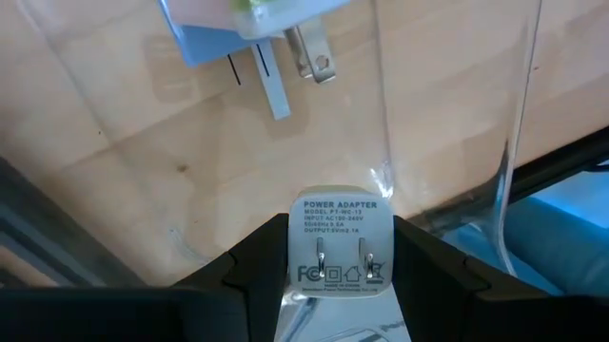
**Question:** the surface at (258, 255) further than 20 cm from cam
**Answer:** no

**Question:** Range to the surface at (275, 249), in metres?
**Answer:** about 0.080 m

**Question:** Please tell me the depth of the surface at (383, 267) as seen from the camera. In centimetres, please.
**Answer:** about 9.4 cm

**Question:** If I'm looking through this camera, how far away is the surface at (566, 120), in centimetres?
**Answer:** about 21.8 cm

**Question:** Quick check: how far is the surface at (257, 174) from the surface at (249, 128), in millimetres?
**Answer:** about 30 mm

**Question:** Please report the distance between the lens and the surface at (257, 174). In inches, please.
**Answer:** about 7.3 in

